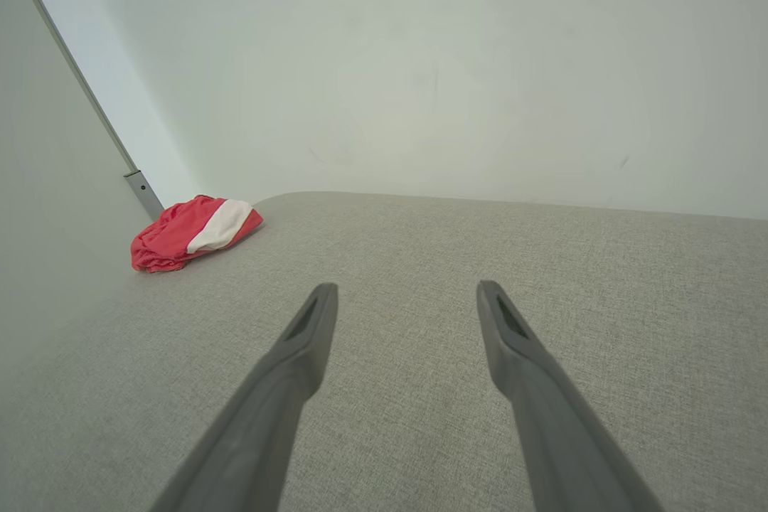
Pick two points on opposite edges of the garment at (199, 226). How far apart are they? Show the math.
Actual size ≈ 16.1 cm
Edge pixels: (131, 257), (250, 204)
Size in the image = √((250 − 131)² + (257 − 204)²) = 130 px
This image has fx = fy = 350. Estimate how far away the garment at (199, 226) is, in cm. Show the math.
Depth = focal length × actual size / size in the image = 350 × 16.1 / 130 = 43.3 cm
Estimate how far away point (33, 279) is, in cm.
77.8
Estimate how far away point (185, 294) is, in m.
0.372
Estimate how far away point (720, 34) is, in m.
0.347
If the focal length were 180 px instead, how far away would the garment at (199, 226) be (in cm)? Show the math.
Depth = focal length × actual size / size in the image = 180 × 16.1 / 130 = 22.3 cm
